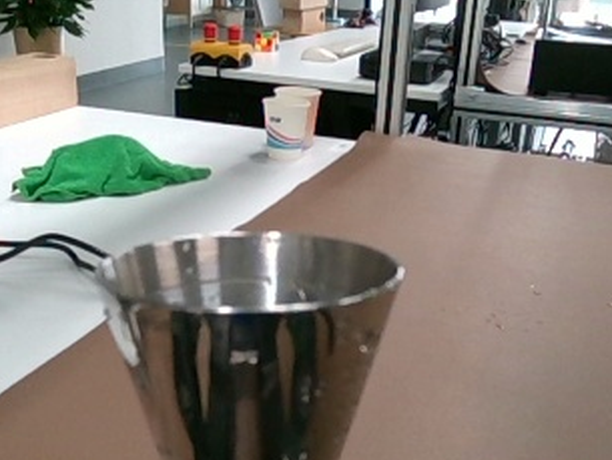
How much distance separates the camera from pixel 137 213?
0.912 metres

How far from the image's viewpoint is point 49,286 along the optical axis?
71.2 centimetres

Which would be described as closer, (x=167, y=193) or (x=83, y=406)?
(x=83, y=406)

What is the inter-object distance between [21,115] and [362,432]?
1045mm

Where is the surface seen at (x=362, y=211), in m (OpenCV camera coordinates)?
(0.067, -0.020, 0.929)

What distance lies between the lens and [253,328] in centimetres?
10.0

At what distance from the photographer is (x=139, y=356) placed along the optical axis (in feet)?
0.354

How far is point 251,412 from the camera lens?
0.344ft

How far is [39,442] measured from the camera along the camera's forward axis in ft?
1.537

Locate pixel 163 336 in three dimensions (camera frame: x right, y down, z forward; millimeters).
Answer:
(-19, 14, 103)

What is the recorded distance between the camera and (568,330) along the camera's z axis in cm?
65.2

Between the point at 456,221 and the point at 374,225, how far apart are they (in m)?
0.103

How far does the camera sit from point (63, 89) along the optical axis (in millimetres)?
1454

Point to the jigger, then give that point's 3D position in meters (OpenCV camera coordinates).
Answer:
(247,348), at (-0.008, 0.015, 0.100)

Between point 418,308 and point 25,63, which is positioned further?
point 25,63

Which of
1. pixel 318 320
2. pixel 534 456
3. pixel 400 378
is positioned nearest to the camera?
pixel 318 320

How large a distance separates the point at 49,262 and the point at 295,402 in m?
0.708

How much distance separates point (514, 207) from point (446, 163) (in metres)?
0.213
